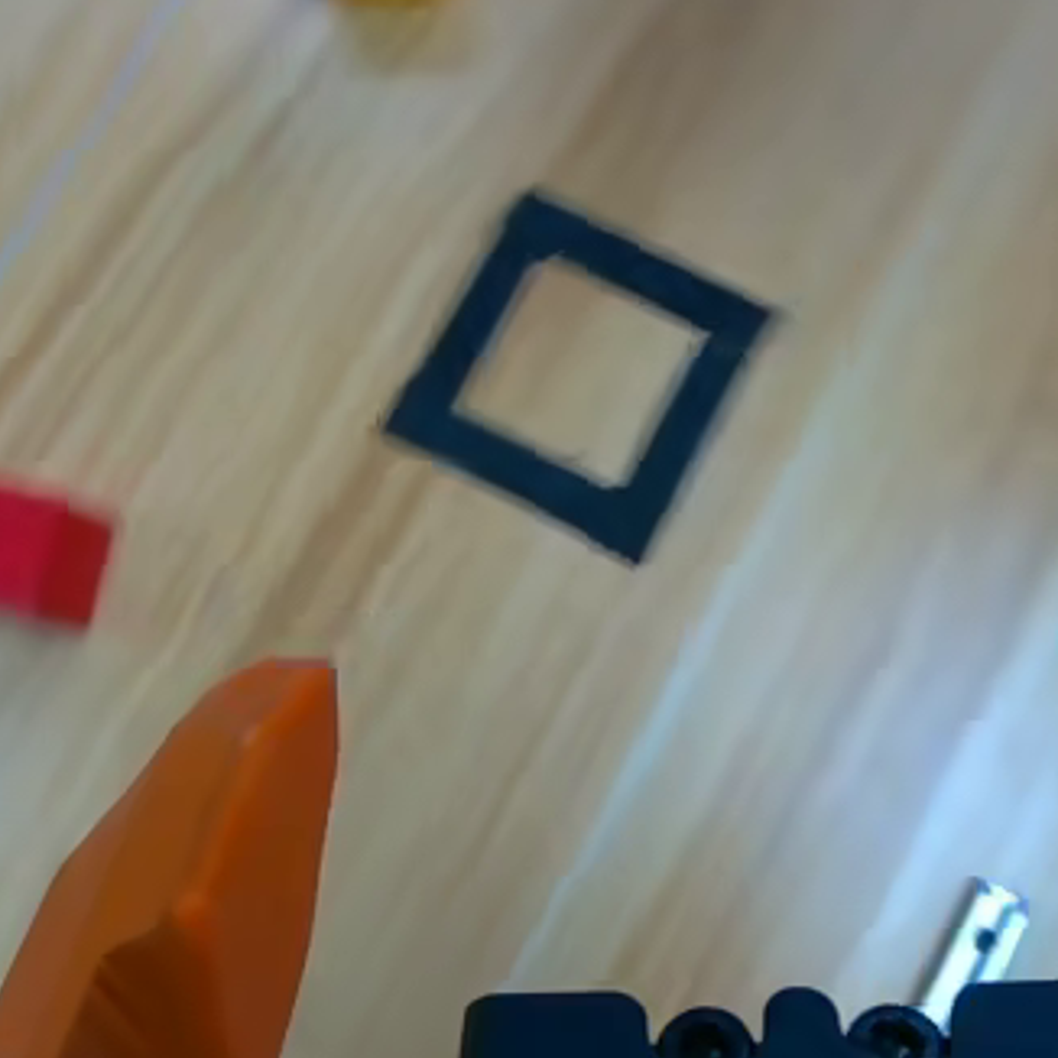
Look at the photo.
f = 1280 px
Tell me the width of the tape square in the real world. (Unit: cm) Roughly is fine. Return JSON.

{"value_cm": 10}

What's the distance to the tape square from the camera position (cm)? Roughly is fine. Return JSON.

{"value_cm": 44}

